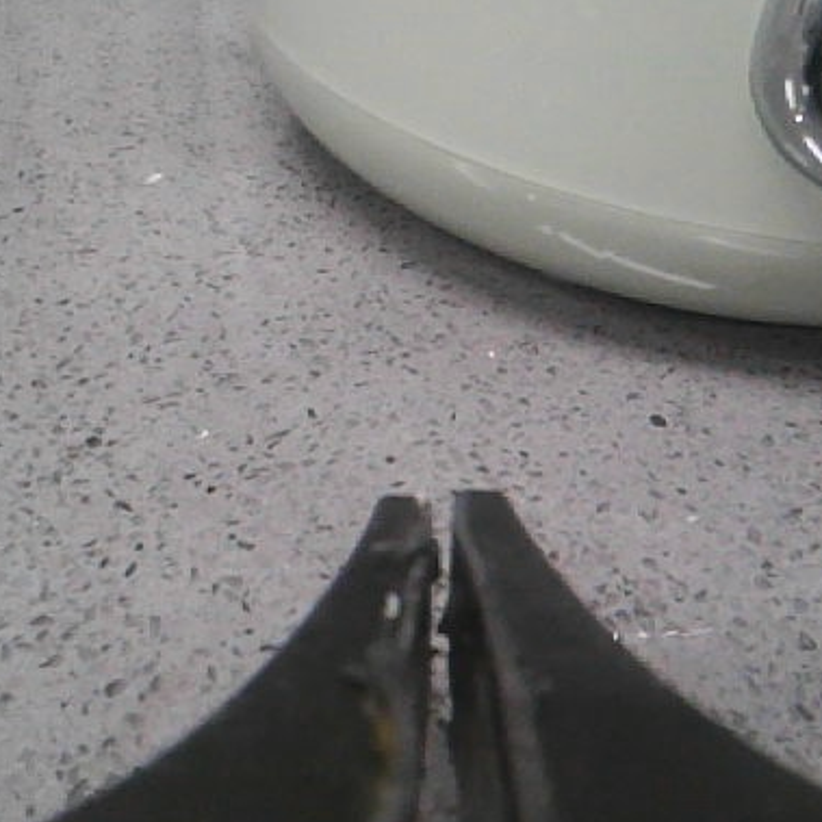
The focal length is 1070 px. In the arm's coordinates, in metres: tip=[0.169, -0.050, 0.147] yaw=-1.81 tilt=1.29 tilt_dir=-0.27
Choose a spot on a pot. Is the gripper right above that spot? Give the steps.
Pot: at (547, 37)
Going straight down, the gripper lands at: (392, 818)
Error right in the image ~ 0.016 m
Error up in the image ~ 0.106 m
Image right, in the arm's axes = (cos(yaw), sin(yaw)) = (cos(-1.81), sin(-1.81)) = (-0.237, -0.972)
Image up, in the arm's axes = (-sin(yaw), cos(yaw)) = (0.972, -0.237)
Move = error right * image right + error up * image up = 0.016 * (-0.237, -0.972) + 0.106 * (0.972, -0.237) = (0.099, -0.041) m
Target = tip + move = (0.169, -0.050) + (0.099, -0.041) = (0.268, -0.091) m
Distance to move = sqrt(0.099**2 + (-0.041)**2) = 0.107 m
Lined up (within 0.02 m)? 0.107 >= 0.02, so no
